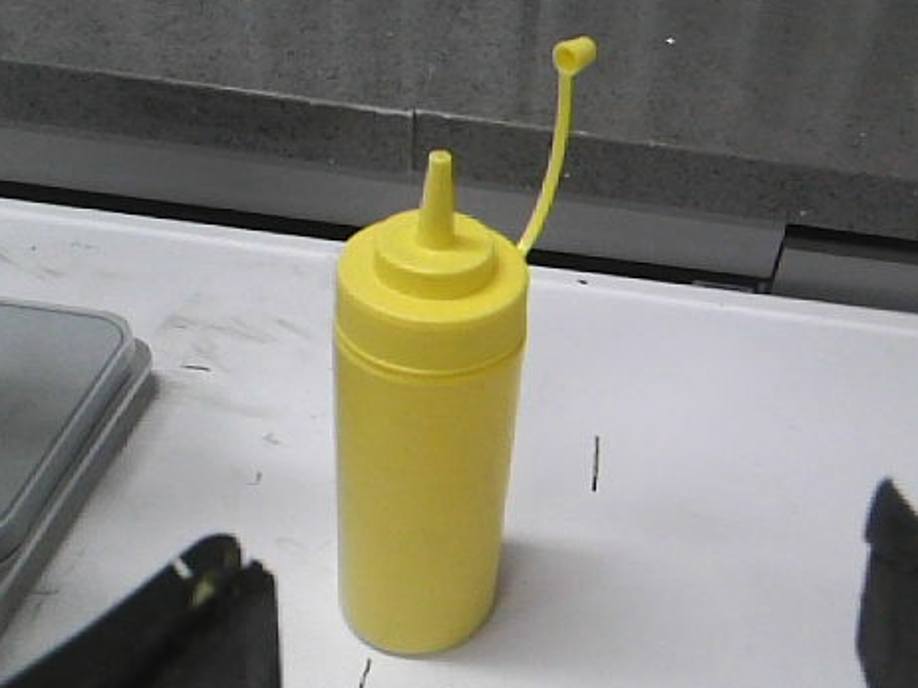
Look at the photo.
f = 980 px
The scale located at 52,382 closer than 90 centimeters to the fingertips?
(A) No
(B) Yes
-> B
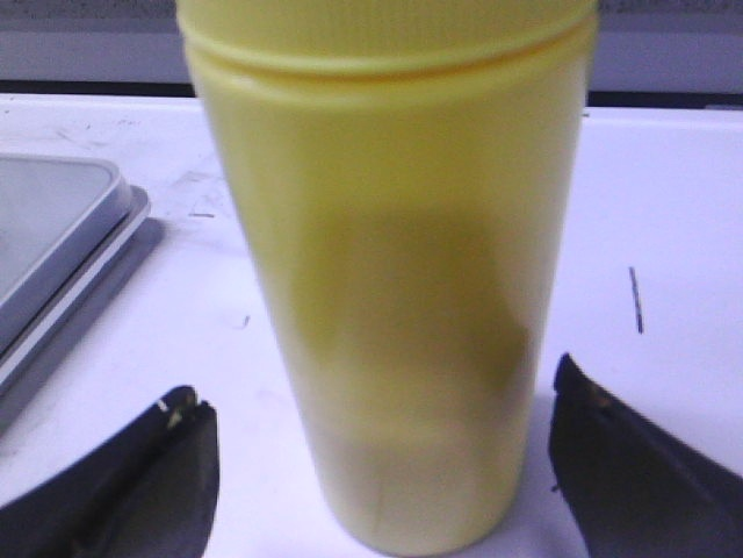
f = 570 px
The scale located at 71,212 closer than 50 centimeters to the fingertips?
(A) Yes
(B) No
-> A
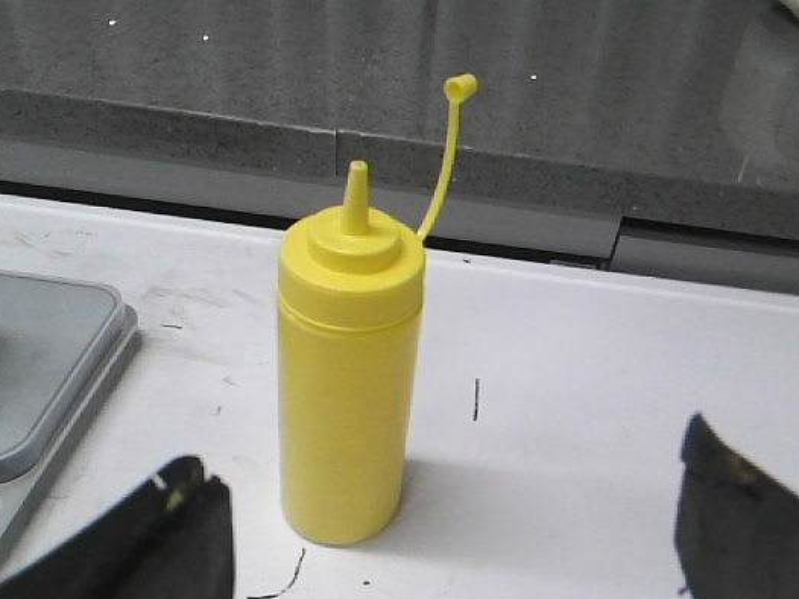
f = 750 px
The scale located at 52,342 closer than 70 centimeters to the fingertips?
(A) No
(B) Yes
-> B
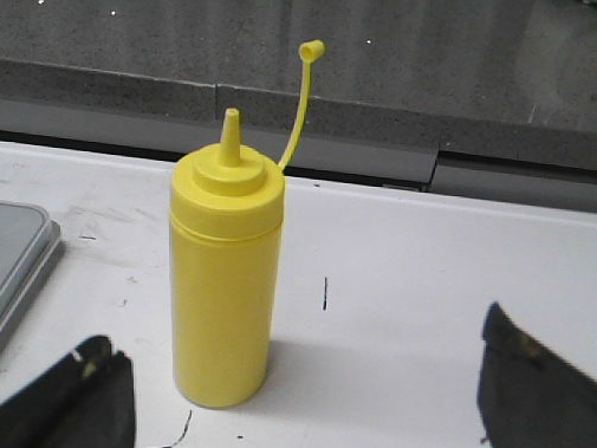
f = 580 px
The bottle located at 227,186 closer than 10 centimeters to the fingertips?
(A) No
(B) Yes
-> A
